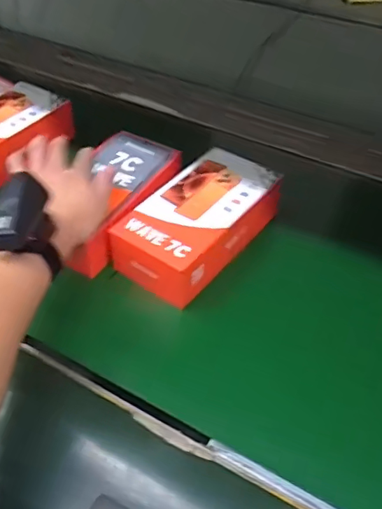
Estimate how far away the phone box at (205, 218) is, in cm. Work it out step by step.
Edge pixels: (252, 161), (132, 281)
Physical span ≈ 18.2 cm
Span in the image = √((252 - 132)² + (281 - 161)²) = 170 px
Focal length ≈ 510 px
Depth = focal length × physical span / span in the image = 510 × 18.2 / 170 = 54.6 cm
